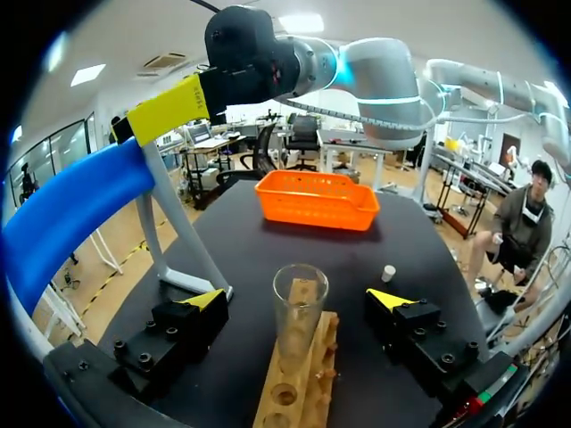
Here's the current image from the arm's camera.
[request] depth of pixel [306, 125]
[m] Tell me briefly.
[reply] 2.99m.
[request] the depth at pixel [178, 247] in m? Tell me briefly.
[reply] 0.38m.
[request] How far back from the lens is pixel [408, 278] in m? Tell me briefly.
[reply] 0.31m from the camera.
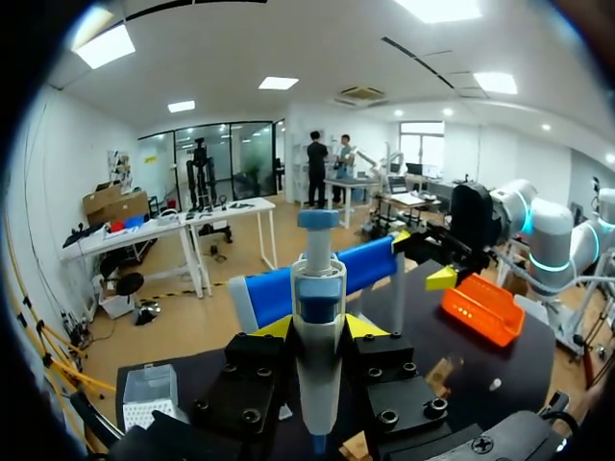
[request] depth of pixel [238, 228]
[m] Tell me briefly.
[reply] 3.37m.
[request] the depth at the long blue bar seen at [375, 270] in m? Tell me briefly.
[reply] 0.33m.
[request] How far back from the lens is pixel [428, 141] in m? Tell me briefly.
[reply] 4.80m from the camera.
